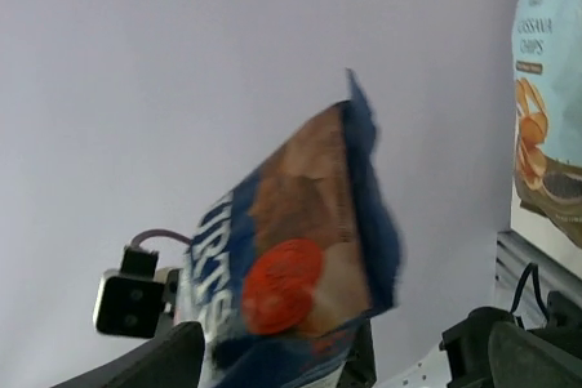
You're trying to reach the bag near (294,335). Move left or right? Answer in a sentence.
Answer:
Measured against the claw, the bag near (294,335) lies left.
